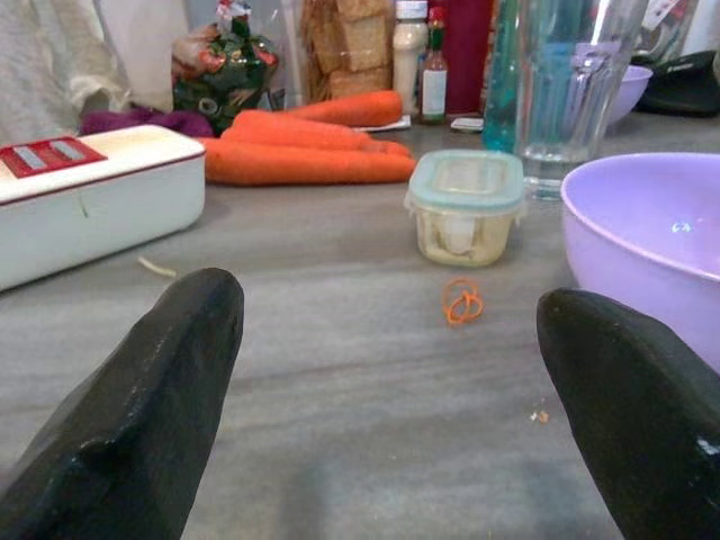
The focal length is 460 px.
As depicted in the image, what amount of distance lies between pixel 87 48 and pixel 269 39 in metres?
0.292

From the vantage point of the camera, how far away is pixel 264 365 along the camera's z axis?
210 mm

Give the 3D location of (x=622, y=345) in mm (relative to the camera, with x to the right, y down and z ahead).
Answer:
(41, 12, 73)

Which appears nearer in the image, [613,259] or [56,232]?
[613,259]

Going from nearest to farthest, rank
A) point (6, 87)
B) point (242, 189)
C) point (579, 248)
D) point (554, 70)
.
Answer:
point (579, 248)
point (554, 70)
point (242, 189)
point (6, 87)

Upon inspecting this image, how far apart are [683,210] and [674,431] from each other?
22.1cm

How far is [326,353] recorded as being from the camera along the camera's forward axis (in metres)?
0.214

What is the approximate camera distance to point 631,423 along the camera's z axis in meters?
0.070

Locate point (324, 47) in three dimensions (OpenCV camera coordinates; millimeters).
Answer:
(-49, -272, 559)

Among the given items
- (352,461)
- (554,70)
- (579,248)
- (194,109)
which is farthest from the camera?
(194,109)

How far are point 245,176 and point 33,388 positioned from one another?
24.2 centimetres

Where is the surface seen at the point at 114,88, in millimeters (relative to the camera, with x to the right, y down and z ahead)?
(-373, -270, 676)

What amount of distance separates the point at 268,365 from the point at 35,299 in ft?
0.524

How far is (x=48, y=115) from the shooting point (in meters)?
0.662

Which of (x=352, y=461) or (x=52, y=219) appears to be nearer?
(x=352, y=461)

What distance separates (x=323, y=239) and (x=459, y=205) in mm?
105

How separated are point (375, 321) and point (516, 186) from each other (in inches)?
4.47

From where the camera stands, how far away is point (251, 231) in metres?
0.331

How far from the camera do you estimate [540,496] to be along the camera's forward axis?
15.1 centimetres

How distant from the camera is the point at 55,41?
624mm

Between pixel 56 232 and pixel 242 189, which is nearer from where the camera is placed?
pixel 56 232

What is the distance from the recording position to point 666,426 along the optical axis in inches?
2.46

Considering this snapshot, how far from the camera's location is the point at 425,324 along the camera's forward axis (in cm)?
23.1
